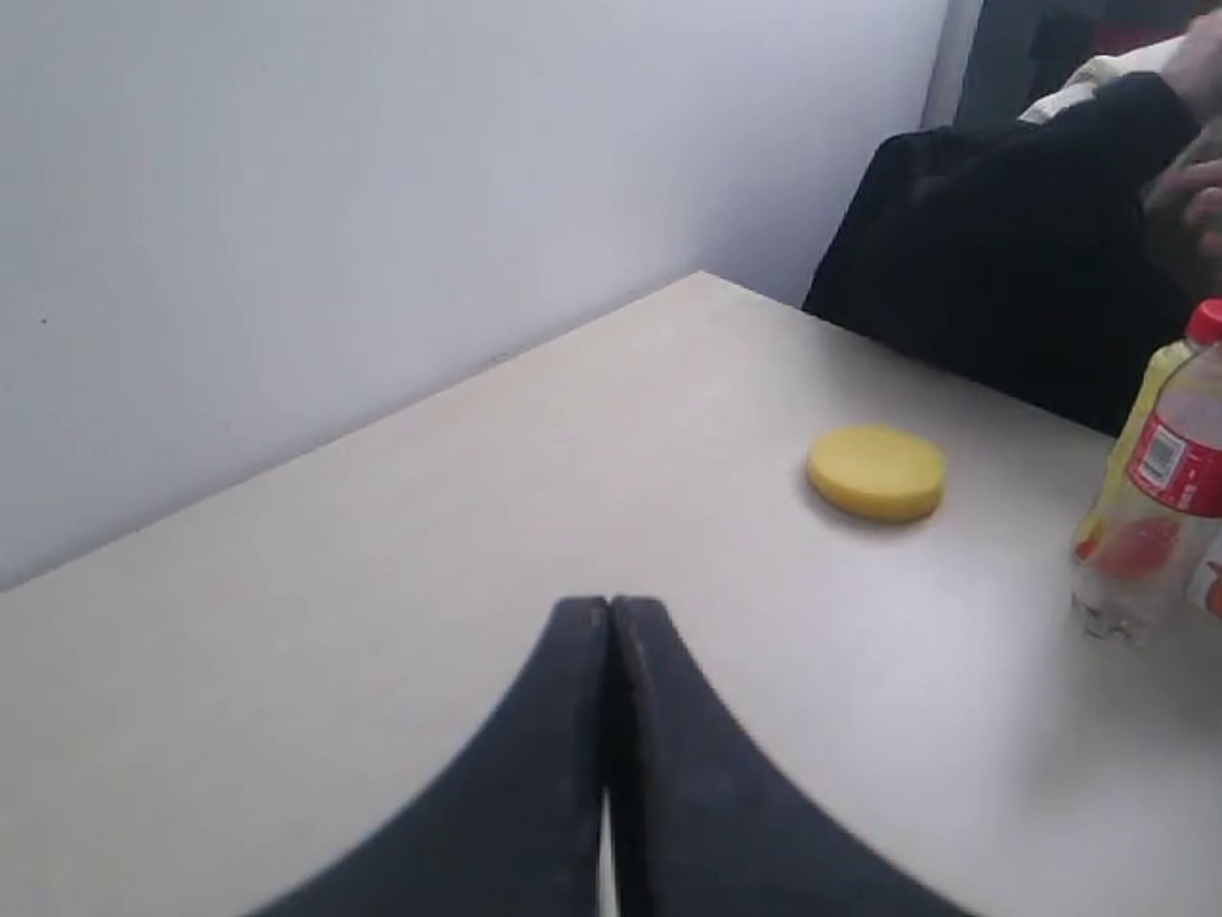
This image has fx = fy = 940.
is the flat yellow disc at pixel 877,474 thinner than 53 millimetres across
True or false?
false
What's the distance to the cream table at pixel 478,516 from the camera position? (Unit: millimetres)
approximately 672 millimetres
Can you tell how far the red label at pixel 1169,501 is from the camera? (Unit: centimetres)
approximately 52.1 centimetres
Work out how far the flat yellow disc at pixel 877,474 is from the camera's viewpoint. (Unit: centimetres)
approximately 69.3 centimetres
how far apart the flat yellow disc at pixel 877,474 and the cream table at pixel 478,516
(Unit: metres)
approximately 0.293 metres
